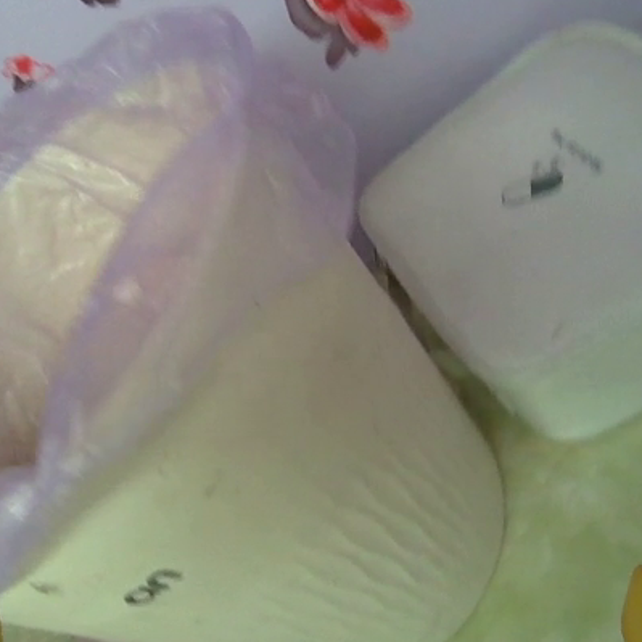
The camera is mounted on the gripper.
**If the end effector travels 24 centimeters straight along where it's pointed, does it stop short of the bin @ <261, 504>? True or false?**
false

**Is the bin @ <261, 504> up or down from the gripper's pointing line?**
down

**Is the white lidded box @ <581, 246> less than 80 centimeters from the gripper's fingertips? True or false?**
true

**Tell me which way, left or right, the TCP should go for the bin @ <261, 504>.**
left

